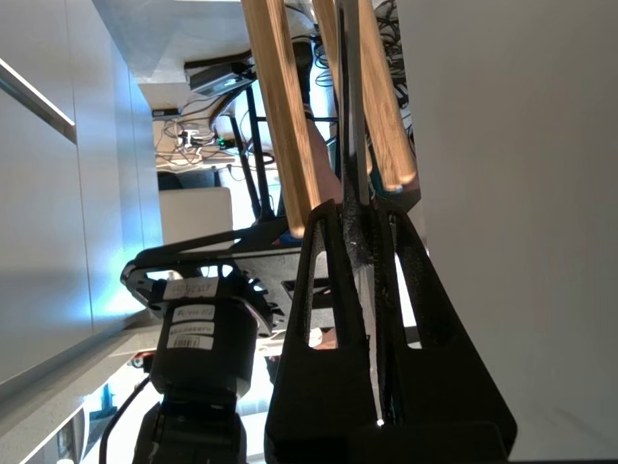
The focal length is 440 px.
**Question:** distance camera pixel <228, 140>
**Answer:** 204.9 centimetres

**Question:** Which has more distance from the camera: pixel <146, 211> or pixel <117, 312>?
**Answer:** Pixel <146, 211>

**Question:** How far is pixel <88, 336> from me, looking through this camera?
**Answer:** 68.6 centimetres

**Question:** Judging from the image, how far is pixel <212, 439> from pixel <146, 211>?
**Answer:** 103.6 centimetres

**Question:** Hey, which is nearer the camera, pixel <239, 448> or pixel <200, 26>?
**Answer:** Pixel <239, 448>

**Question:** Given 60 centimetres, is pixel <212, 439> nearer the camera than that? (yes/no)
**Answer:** Yes

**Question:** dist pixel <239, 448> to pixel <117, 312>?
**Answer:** 61.2 centimetres

